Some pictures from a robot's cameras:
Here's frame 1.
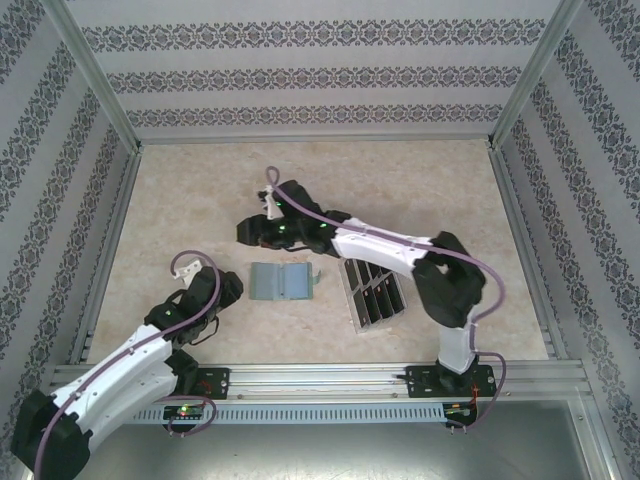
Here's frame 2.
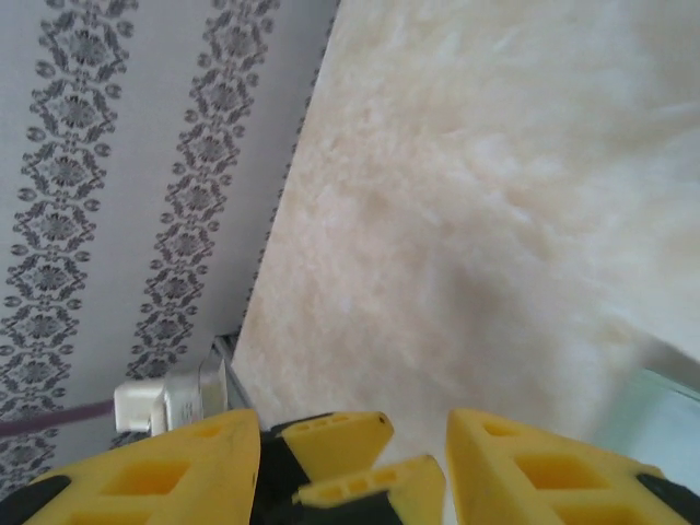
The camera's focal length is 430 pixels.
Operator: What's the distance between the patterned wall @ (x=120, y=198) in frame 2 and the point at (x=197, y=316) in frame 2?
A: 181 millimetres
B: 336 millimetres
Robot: A: 181 millimetres
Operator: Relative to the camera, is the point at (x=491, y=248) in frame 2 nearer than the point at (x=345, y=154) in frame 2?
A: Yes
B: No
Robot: A: Yes
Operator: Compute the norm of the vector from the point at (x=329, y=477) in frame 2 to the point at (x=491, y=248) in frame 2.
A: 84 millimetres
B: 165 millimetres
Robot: B: 165 millimetres
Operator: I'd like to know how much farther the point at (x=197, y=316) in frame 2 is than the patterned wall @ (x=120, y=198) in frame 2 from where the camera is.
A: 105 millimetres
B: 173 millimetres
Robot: A: 105 millimetres
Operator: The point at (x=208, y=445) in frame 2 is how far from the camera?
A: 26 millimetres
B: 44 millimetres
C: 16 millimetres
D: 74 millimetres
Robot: D: 74 millimetres
